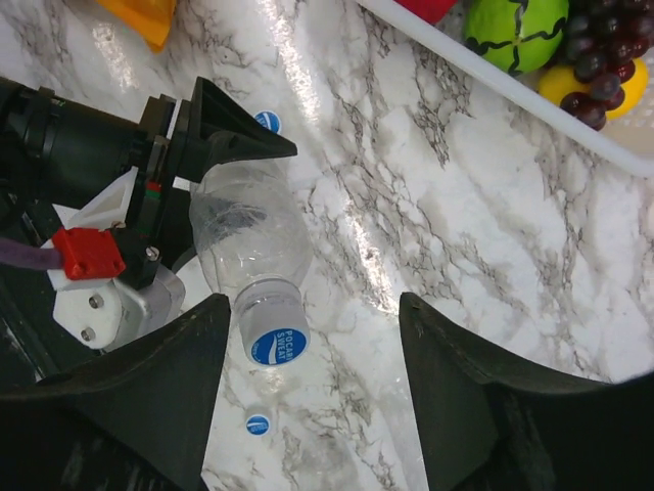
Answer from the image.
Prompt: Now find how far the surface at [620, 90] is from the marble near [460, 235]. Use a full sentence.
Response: Going straight from the marble near [460, 235] to the surface at [620, 90] covers 18.5 centimeters.

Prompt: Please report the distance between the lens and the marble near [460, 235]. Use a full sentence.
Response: The range from the camera to the marble near [460, 235] is 43.2 centimeters.

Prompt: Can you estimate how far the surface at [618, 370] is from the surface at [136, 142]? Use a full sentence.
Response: The actual distance between the surface at [136, 142] and the surface at [618, 370] is close to 57.8 centimeters.

